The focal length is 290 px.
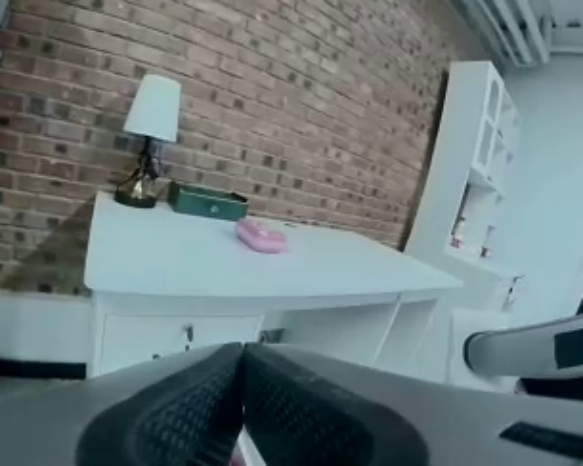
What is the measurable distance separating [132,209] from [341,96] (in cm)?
110.4

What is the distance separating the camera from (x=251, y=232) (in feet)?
2.429

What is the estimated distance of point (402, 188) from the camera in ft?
6.218

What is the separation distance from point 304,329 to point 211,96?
1071mm

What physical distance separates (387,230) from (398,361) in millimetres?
894

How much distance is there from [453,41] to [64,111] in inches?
101.91

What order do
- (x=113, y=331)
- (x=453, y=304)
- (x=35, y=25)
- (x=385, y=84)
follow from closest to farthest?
(x=113, y=331)
(x=35, y=25)
(x=385, y=84)
(x=453, y=304)

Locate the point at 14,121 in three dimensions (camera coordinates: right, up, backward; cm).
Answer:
(-83.1, 33.0, -59.2)

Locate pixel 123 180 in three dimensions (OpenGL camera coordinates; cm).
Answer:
(-57.2, 17.5, -86.8)

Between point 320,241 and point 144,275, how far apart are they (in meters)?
0.772

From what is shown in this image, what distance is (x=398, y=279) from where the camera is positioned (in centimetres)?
90.7

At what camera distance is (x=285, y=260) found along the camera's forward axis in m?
0.747

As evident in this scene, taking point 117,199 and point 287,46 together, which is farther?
point 287,46

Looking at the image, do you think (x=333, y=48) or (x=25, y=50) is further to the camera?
(x=333, y=48)

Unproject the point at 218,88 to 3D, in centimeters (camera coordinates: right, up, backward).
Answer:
(-26.1, 54.0, -97.1)

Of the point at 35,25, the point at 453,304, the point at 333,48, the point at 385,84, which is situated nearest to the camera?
the point at 35,25

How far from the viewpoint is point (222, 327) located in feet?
1.910

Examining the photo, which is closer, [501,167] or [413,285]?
[413,285]

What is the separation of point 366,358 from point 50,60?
58.08 inches

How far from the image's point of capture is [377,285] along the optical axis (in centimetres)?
78.0

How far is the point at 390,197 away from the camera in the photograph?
1.838m

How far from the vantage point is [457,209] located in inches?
69.39

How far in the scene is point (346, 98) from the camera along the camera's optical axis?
1.368 metres
